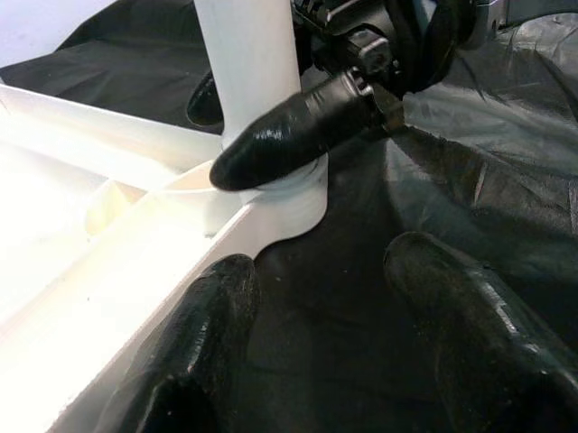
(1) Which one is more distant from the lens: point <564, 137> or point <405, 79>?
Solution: point <564, 137>
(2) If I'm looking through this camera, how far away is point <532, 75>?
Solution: 26.5 cm
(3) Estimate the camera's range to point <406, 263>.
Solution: 9.1 cm
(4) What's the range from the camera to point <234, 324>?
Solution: 7.3 cm
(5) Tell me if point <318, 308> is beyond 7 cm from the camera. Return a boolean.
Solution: true
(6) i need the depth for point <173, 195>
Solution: 17.8 cm
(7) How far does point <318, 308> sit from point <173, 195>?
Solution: 8.7 cm
